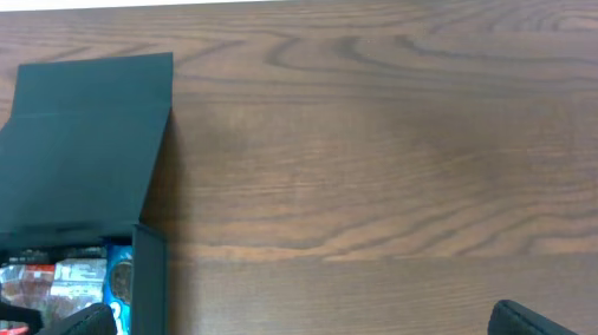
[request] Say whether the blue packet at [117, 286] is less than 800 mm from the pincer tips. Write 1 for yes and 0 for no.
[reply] 1
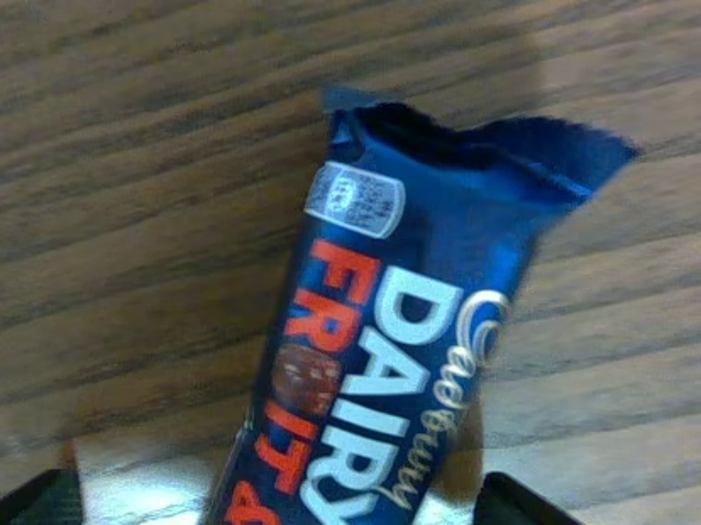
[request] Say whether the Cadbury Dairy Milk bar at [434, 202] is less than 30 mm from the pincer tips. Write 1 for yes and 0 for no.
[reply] 0
